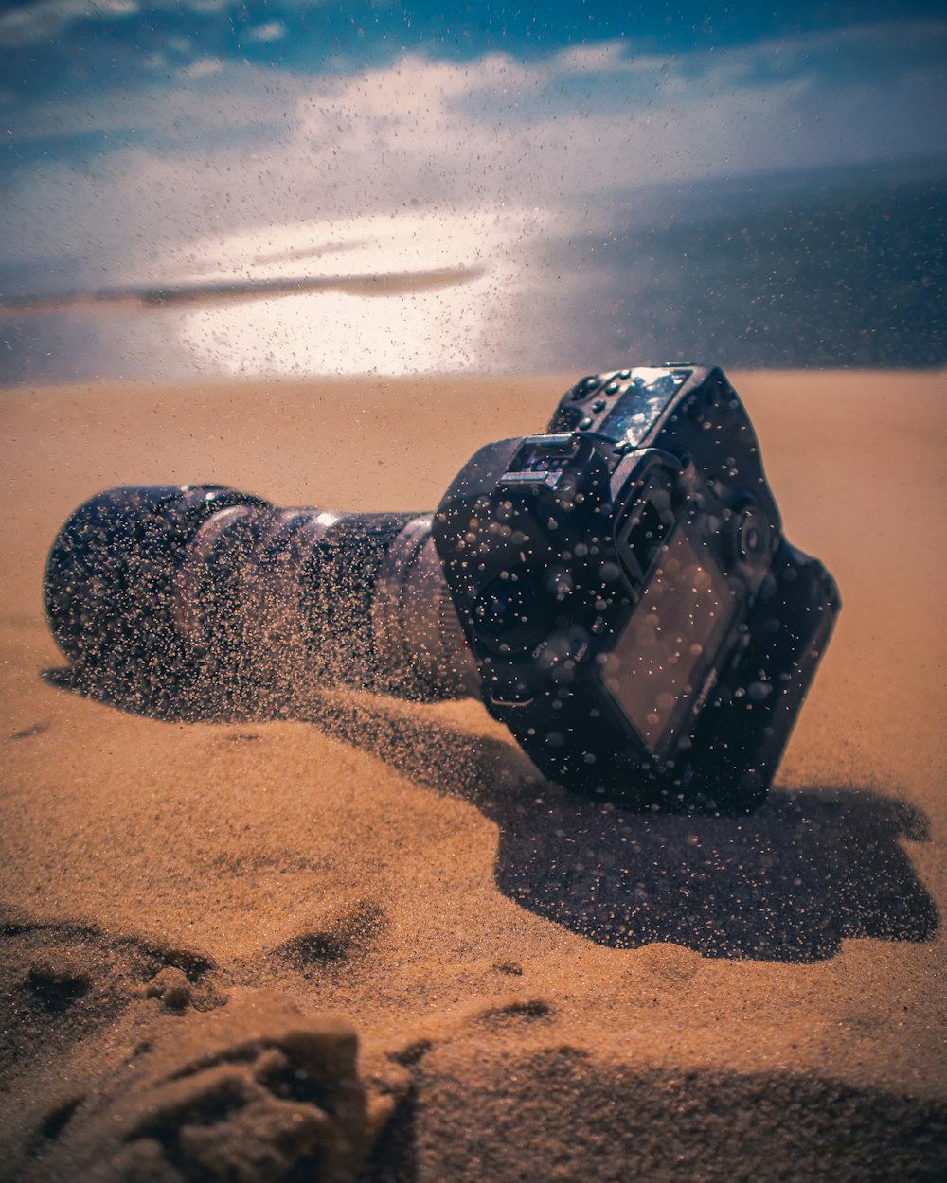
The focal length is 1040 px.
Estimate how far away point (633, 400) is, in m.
0.373
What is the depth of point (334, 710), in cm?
45.1
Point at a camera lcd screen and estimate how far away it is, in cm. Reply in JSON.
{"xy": [670, 640], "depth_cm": 34.4}
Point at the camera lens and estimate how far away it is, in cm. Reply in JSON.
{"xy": [250, 602], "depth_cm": 42.6}
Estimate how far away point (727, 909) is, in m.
0.325
